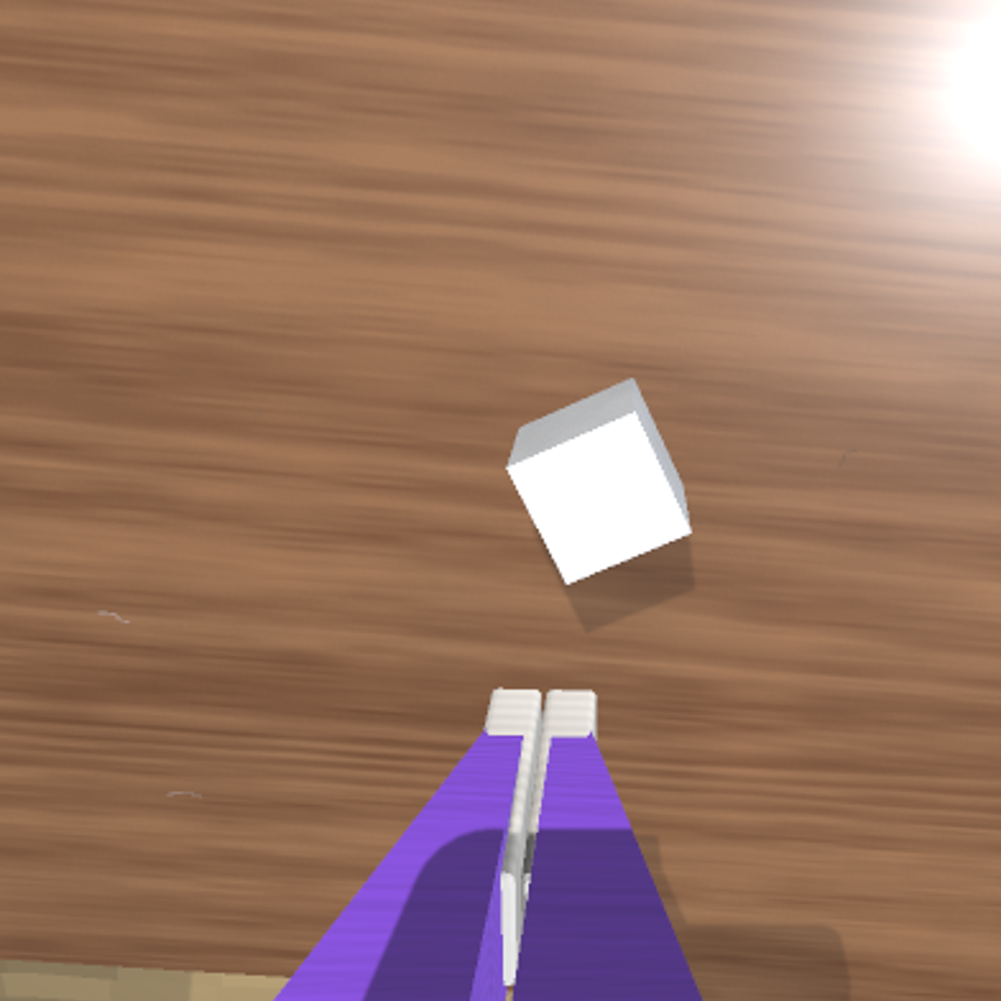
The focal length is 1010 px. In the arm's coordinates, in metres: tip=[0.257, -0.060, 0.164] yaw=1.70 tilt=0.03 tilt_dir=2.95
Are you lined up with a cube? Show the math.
Cube: at (598, 481)
Spot straight below the gripper: (573, 498)
Offset right in the image ≈ 0.006 m
Offset up in the image ≈ 0.004 m
Image right, in the arm's axes = (cos(yaw), sin(yaw)) = (cos(1.70), sin(1.70)) = (-0.129, 0.992)
Image up, in the arm's axes = (-sin(yaw), cos(yaw)) = (-0.992, -0.129)
Move = offset right × image right + offset up × image up = 0.006 × (-0.129, 0.992) + 0.004 × (-0.992, -0.129) = (-0.005, 0.005) m
Goal = tip + move = (0.257, -0.060) + (-0.005, 0.005) = (0.252, -0.055) m
Distance to move = √((-0.005)² + 0.005²) = 0.007 m
Lined up (within 0.02 m)? 0.007 < 0.02, so yes
